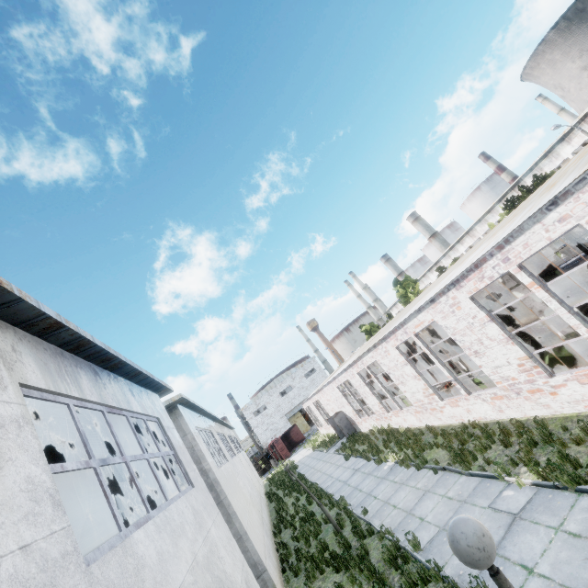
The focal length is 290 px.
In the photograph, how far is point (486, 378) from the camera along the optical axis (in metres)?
12.4

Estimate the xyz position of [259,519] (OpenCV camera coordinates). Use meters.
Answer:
(-1.83, 11.96, 15.59)

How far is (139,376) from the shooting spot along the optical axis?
7750mm

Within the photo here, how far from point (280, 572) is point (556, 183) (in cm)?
1715

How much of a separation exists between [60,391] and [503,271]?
402 inches

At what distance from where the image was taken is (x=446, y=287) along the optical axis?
33.2ft

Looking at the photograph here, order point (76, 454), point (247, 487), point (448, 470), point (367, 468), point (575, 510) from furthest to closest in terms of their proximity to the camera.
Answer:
point (247, 487) > point (367, 468) > point (448, 470) > point (76, 454) > point (575, 510)

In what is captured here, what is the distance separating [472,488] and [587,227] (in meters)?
7.68

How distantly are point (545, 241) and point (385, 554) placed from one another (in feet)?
30.7

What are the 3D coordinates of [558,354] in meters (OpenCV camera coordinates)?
(10.04, 2.29, 11.17)

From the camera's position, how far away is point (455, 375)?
1227cm

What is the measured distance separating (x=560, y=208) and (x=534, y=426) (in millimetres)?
6336

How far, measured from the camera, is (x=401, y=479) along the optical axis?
1253cm

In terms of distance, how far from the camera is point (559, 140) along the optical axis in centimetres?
3138

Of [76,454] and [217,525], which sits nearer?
[217,525]

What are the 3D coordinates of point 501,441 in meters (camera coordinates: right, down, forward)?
(6.57, 4.67, 9.32)

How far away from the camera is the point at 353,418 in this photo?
2588cm

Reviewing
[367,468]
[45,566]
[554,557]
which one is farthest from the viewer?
[367,468]

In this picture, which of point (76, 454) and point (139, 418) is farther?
point (76, 454)

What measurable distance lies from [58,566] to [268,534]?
1682 centimetres

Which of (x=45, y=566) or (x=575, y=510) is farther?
(x=575, y=510)

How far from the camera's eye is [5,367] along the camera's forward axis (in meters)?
3.35

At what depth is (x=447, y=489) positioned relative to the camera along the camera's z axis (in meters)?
9.57
